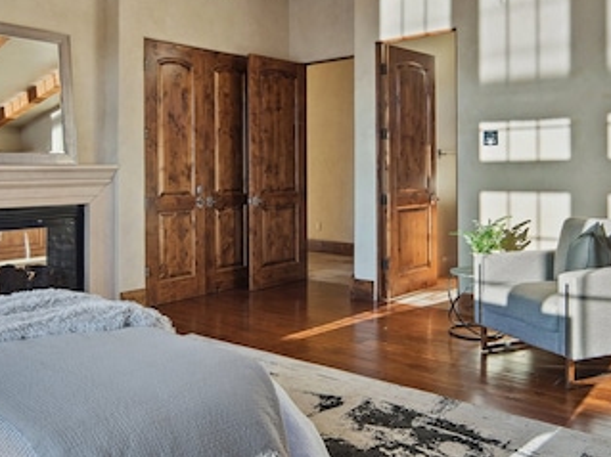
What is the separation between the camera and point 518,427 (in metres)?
2.85

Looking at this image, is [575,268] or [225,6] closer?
[575,268]

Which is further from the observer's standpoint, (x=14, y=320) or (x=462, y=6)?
(x=462, y=6)

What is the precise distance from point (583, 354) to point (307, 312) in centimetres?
248

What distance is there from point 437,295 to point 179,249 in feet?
8.01

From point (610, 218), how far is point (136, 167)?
12.6 feet

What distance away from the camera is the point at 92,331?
2.20m

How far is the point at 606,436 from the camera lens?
9.03ft

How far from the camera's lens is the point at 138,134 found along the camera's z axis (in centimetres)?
558

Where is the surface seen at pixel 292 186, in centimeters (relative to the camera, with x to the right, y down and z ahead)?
(-14, -46, 675)

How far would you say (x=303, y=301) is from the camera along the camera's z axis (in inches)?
228

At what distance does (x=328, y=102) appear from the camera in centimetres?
911

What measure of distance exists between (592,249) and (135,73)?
3961 mm

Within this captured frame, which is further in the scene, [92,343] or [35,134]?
[35,134]

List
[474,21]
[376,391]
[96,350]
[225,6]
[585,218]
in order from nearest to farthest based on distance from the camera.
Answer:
[96,350]
[376,391]
[585,218]
[474,21]
[225,6]

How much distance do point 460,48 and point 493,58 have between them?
0.32 meters

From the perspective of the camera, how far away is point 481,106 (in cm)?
494

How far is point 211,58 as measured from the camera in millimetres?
6111

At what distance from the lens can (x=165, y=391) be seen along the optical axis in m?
1.67

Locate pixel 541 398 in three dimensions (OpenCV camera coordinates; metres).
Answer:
(1.20, 0.86, 3.21)

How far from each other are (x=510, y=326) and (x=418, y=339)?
2.64 feet

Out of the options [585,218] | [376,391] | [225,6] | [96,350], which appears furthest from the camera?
[225,6]

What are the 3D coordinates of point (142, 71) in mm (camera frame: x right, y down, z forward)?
(-1426, -1393, 5547)
